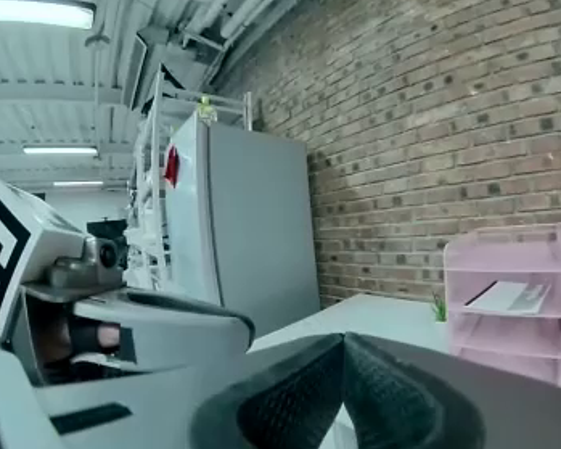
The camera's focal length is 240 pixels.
The distance from the camera to the spot at pixel (420,353) is 7 cm.
The organizer at pixel (526,296) is at a depth of 30 cm.
The distance of the spot at pixel (184,193) from the organizer at pixel (526,296) is about 108 cm.
Of the spot at pixel (142,81) and the spot at pixel (225,132), the camera is closer to the spot at pixel (225,132).
